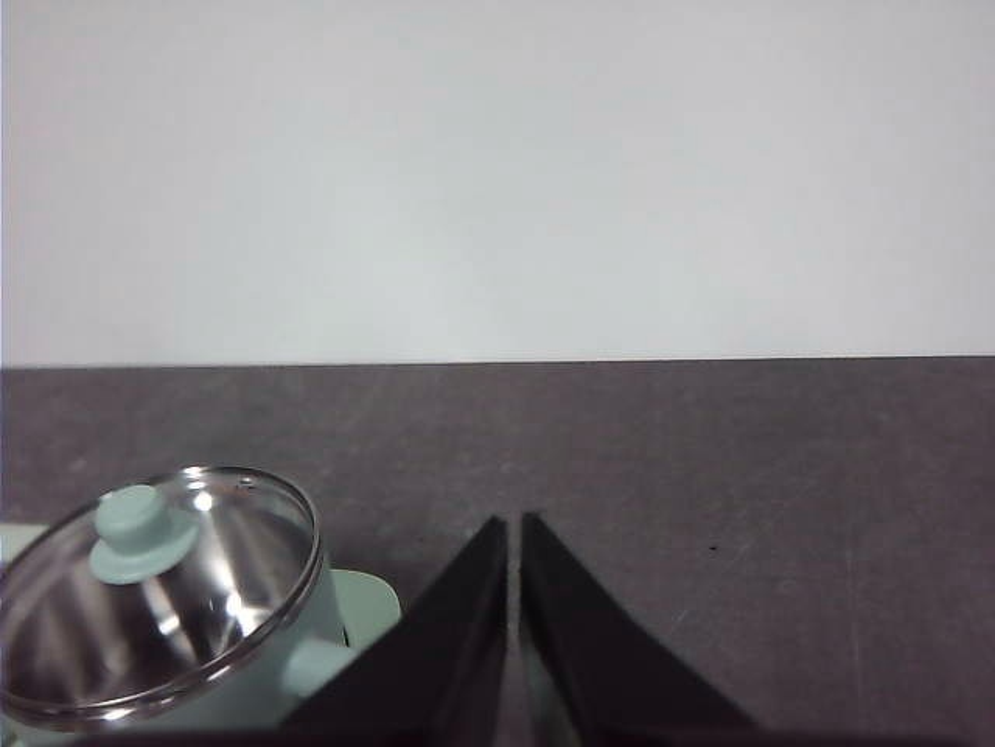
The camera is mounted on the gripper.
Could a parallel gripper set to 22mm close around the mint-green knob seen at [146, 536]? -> nope
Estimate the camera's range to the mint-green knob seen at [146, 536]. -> 325mm
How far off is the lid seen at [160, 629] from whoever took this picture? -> 374mm
